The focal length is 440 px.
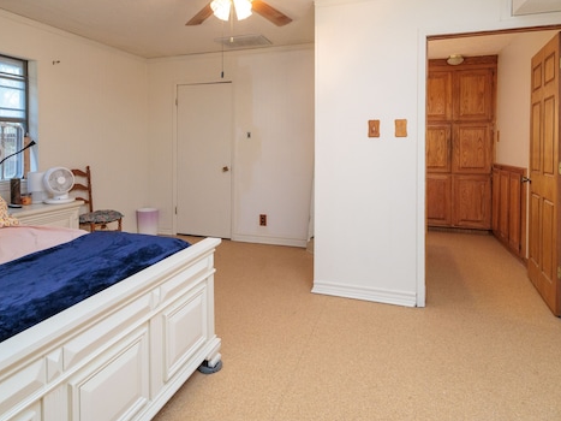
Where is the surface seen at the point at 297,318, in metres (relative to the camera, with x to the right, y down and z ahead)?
(0.11, 0.74, 3.01)

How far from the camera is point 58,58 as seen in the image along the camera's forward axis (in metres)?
4.16

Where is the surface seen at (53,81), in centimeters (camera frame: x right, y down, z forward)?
(-220, -125, 411)

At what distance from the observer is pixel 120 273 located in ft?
5.53

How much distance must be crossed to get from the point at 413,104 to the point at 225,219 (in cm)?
297

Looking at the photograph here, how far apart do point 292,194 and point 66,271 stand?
3.72 m

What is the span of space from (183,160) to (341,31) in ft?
9.61

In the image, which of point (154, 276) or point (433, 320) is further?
point (433, 320)

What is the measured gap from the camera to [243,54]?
516cm

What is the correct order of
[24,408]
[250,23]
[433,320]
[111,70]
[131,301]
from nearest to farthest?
1. [24,408]
2. [131,301]
3. [433,320]
4. [250,23]
5. [111,70]

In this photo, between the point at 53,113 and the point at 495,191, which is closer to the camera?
the point at 53,113

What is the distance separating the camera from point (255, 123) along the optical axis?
524cm

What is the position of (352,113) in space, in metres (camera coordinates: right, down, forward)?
(0.55, -0.74, 3.35)

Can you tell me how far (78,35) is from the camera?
14.3 ft

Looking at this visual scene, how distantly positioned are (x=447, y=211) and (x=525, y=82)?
2.02m

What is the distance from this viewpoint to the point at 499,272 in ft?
13.6

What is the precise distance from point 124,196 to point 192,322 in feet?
11.8

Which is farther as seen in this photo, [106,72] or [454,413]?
[106,72]

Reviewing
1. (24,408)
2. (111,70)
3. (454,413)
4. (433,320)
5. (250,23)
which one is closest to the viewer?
(24,408)

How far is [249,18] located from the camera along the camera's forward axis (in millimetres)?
3972

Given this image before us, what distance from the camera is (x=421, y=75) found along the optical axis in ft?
10.4

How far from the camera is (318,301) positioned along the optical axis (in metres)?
3.36

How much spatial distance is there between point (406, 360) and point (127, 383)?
1.54 metres
